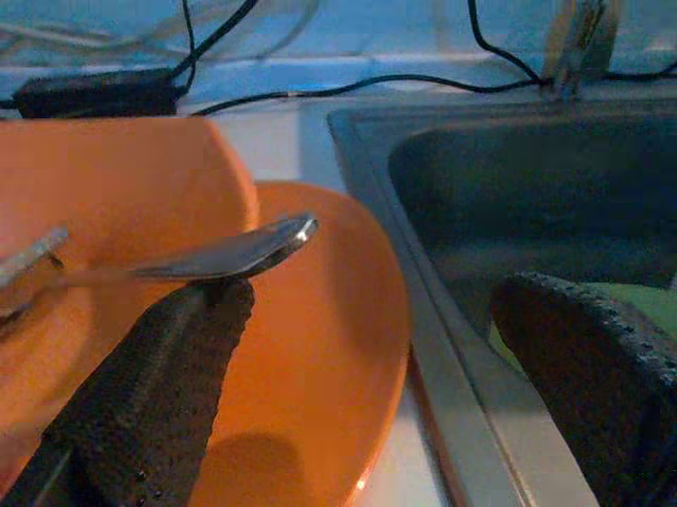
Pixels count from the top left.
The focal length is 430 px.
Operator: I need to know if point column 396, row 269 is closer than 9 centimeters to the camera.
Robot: No.
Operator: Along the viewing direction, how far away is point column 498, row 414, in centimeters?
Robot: 15.9 centimeters.
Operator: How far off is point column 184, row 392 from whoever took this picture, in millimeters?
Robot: 69 millimeters.
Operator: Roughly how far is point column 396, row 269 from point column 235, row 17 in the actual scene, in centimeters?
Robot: 27.1 centimeters.
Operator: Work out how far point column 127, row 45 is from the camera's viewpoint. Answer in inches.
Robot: 16.0 inches.
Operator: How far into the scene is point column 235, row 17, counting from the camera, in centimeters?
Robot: 34.6 centimeters.
